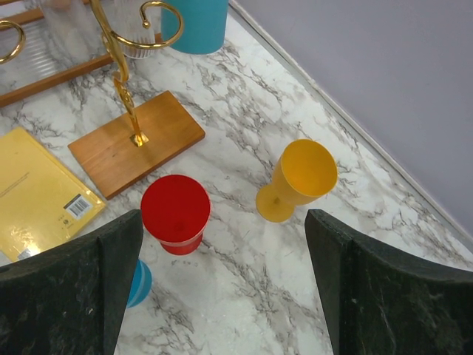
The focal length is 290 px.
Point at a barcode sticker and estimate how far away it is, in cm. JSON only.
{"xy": [79, 206], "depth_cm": 47.0}
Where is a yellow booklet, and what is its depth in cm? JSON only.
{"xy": [46, 205], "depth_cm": 46.2}
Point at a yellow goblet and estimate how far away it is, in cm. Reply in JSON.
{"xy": [304, 175], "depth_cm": 44.7}
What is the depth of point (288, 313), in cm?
47.8
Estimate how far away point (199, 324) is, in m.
0.45
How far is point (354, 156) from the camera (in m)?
0.62
